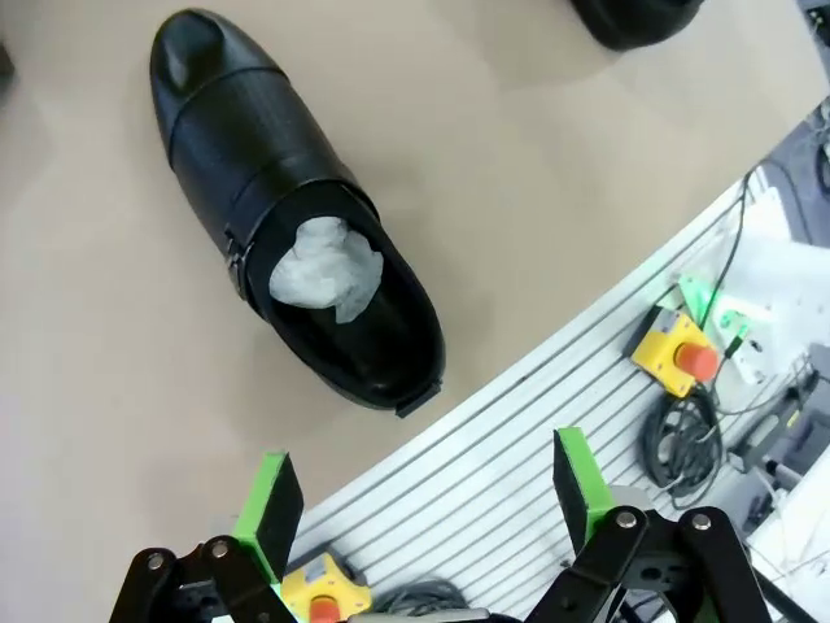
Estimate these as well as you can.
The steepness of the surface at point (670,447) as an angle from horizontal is 7 degrees.
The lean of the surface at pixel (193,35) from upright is 75 degrees.
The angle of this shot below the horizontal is 74 degrees.
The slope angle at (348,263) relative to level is 17 degrees.
